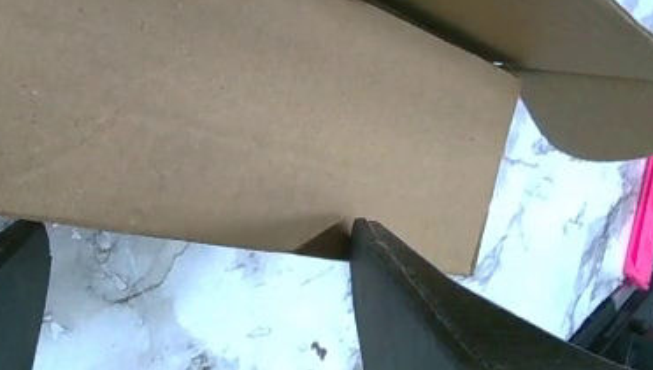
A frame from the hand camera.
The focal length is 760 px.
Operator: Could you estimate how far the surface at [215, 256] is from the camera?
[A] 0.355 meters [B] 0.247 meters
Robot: B
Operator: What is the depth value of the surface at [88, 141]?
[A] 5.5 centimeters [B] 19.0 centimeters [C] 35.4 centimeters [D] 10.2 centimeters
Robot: D
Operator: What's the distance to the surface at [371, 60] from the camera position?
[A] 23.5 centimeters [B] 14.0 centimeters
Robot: B
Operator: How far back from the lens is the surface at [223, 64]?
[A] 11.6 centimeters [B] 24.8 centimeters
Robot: A
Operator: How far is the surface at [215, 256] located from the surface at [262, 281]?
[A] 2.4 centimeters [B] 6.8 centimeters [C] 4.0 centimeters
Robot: A
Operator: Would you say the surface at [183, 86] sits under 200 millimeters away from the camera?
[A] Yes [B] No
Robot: A
